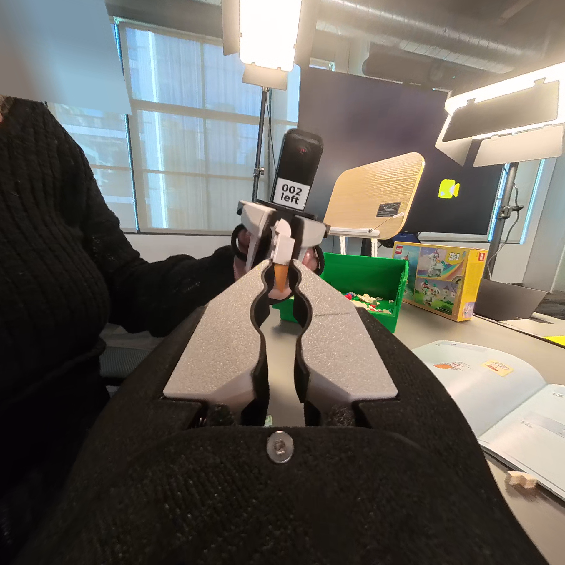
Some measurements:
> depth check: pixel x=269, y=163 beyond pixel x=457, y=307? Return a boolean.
True
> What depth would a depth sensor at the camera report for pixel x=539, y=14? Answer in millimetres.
Approx. 2383 mm.
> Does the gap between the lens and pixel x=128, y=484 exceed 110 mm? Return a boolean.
False
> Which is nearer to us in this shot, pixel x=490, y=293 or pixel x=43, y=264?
Pixel x=43, y=264.
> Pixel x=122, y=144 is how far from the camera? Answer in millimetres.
Approx. 2556 mm.
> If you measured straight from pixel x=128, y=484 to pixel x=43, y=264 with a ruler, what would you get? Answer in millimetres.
Approx. 244 mm.
